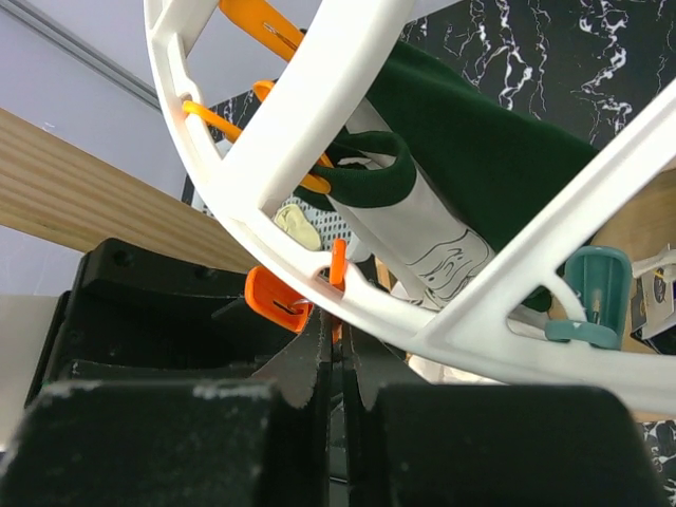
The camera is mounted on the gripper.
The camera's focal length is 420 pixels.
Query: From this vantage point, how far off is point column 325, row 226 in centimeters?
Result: 68.5
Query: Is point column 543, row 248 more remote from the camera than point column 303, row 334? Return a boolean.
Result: False
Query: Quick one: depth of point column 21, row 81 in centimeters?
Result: 73.6
